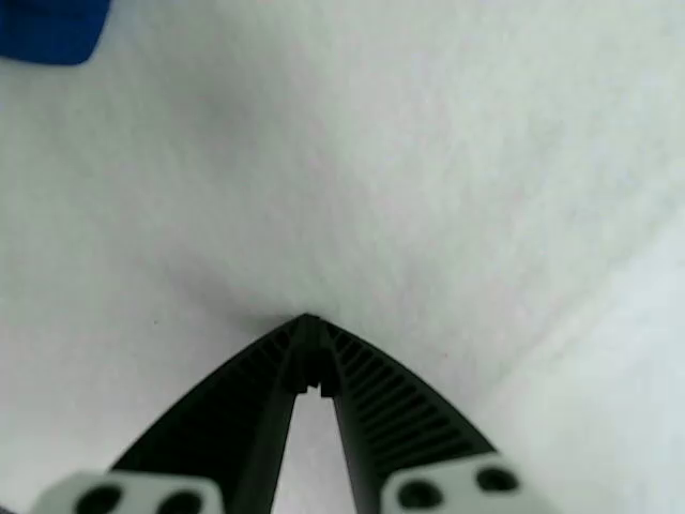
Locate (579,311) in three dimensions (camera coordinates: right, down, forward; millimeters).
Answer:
(56, 13, 115)

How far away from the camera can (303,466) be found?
0.14m

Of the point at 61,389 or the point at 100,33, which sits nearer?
the point at 100,33

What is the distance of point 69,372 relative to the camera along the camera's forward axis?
12.4 centimetres

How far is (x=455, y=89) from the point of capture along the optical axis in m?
0.10

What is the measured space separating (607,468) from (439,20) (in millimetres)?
122

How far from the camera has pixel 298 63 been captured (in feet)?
0.31

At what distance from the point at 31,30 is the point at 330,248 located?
2.86 inches

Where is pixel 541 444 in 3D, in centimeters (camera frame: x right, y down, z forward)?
(5.3, 5.0, 12.9)

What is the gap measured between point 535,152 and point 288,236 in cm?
5.6

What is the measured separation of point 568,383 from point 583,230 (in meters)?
0.04

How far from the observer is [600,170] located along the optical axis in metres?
0.10

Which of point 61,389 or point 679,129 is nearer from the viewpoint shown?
point 679,129

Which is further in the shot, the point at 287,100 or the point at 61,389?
the point at 61,389

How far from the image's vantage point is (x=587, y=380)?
0.398 feet

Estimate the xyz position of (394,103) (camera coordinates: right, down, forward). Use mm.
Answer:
(11, -31, 98)

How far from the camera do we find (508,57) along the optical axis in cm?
9.5

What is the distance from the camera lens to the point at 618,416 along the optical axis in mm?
125

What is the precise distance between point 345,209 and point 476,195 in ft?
0.09

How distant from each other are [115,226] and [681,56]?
12.3 cm

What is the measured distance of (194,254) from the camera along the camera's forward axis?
111mm
